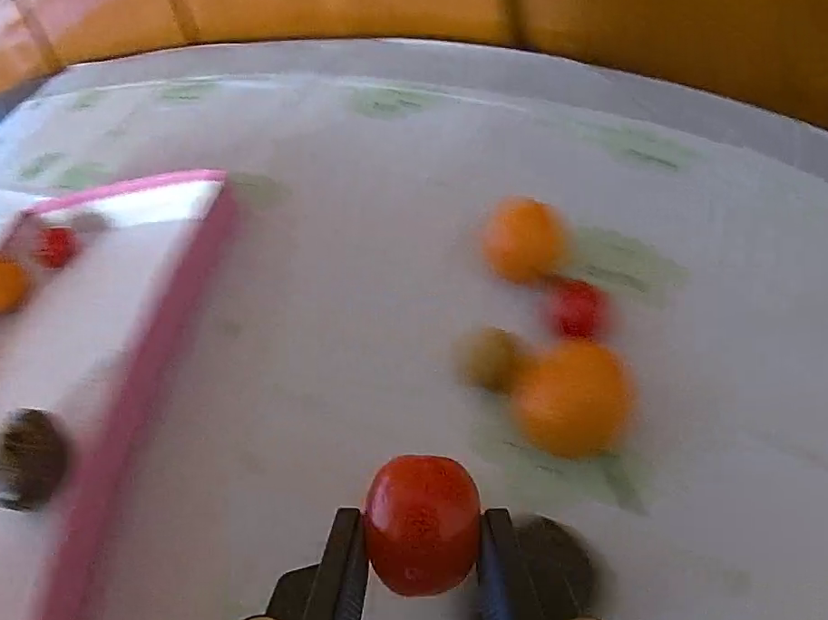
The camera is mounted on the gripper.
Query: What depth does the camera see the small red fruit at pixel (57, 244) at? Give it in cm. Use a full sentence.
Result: Relative to the camera, the small red fruit at pixel (57, 244) sits at a depth of 29.0 centimeters.
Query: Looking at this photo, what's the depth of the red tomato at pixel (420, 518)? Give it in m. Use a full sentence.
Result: The red tomato at pixel (420, 518) is at a depth of 0.112 meters.
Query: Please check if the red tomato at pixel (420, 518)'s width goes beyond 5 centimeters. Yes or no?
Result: No.
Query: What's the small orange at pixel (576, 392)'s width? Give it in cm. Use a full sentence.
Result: The real-world width of the small orange at pixel (576, 392) is close to 4.0 centimeters.
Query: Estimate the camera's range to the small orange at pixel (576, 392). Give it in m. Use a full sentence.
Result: The small orange at pixel (576, 392) sits 0.175 meters from the camera.
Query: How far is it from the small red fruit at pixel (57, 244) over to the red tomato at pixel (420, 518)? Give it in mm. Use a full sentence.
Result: In the real scene, the small red fruit at pixel (57, 244) and the red tomato at pixel (420, 518) are separated by 311 millimeters, point to point.
